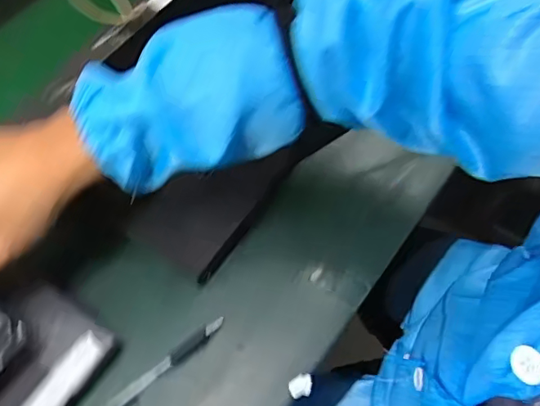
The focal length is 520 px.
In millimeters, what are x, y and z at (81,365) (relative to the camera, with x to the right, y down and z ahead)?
(-150, 129, 408)

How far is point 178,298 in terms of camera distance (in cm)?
46.4

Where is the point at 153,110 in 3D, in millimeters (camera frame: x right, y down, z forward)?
(-78, -61, 348)

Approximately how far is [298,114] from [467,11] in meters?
0.12

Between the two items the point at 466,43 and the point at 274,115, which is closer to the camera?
the point at 466,43

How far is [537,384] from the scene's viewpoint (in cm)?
27.2

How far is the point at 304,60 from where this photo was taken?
35.6 cm

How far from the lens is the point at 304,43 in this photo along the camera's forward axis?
13.84 inches

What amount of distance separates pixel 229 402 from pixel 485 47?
1.019ft

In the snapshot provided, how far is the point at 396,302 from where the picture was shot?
0.72 metres

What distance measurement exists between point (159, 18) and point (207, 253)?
307 mm

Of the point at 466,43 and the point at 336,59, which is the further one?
the point at 336,59

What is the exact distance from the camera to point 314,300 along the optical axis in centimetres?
46.0

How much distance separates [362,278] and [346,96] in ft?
0.56

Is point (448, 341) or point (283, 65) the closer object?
point (283, 65)

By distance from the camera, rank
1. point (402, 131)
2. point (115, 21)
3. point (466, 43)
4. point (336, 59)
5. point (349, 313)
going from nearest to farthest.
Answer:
point (466, 43)
point (336, 59)
point (402, 131)
point (349, 313)
point (115, 21)

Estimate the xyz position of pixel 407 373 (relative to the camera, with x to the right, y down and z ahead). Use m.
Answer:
(0.123, 0.153, 0.471)

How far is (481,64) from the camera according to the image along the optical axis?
1.008 feet

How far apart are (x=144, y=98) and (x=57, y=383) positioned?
0.23m

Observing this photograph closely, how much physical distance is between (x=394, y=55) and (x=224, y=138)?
12.3cm

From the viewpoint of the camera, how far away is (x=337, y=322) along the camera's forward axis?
0.45 metres

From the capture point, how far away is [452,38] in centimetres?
31.5

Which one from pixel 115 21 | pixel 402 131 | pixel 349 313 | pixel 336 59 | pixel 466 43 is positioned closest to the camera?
pixel 466 43
